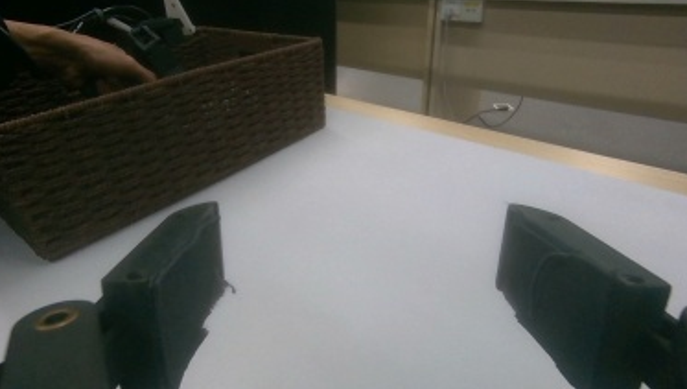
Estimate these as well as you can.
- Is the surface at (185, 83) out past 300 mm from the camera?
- Yes
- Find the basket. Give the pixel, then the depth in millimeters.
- (163, 133), 380 mm
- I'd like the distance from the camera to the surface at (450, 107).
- Approximately 1725 mm
